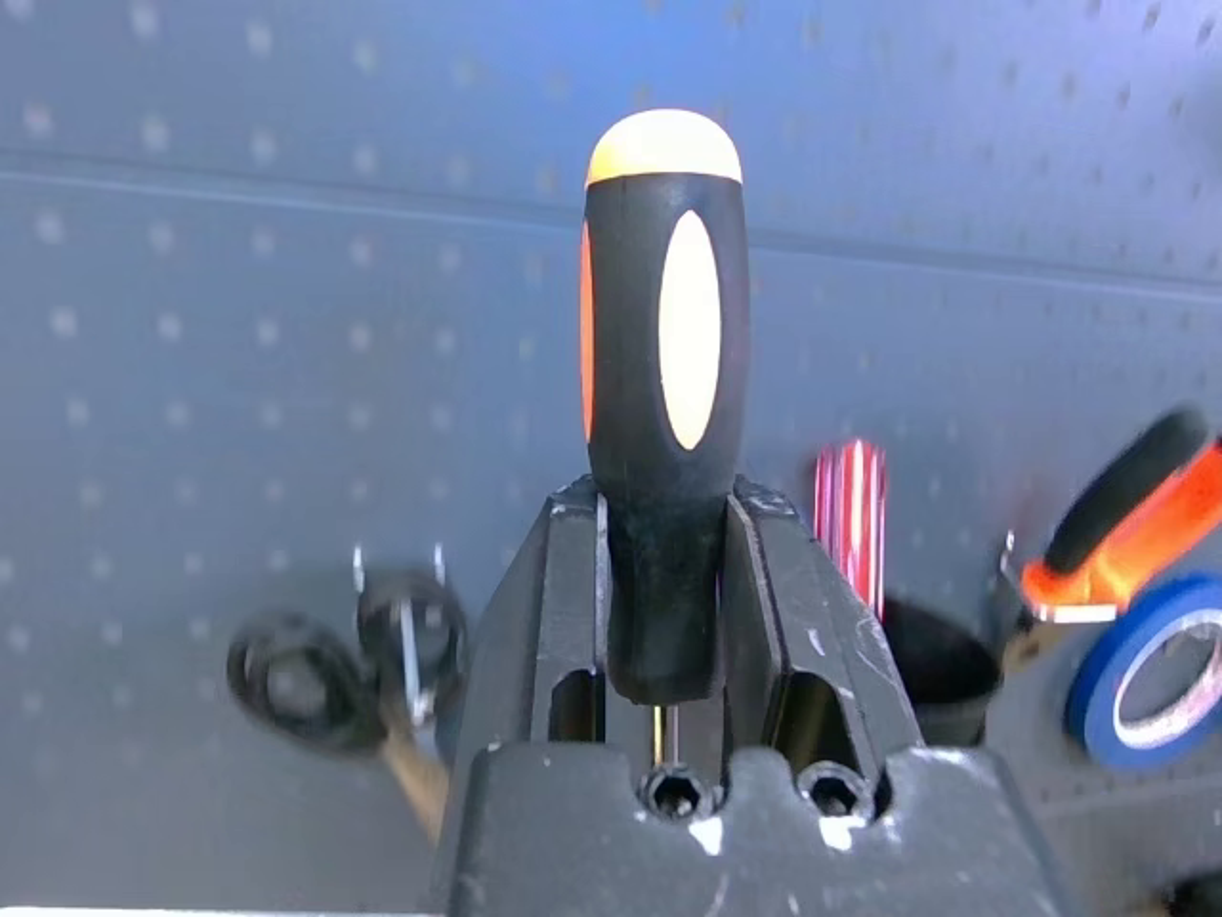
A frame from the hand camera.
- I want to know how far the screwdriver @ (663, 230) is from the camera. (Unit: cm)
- The screwdriver @ (663, 230) lies at roughly 10.0 cm from the camera.
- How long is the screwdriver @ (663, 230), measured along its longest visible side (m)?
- The estimated length of the screwdriver @ (663, 230) is 0.089 m.
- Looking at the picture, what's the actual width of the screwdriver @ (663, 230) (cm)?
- The breadth of the screwdriver @ (663, 230) is about 2.4 cm.
